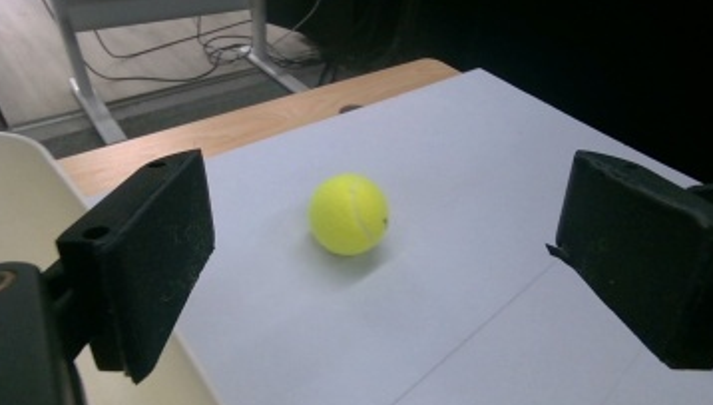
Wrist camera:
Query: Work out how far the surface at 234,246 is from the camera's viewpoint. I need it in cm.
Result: 34.8 centimetres
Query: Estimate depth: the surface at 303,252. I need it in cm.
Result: 35.5 centimetres
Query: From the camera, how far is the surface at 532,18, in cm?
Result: 127.9 centimetres
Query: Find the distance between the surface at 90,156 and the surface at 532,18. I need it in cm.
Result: 125.3 centimetres
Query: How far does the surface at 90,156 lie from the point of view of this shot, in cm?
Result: 45.2 centimetres
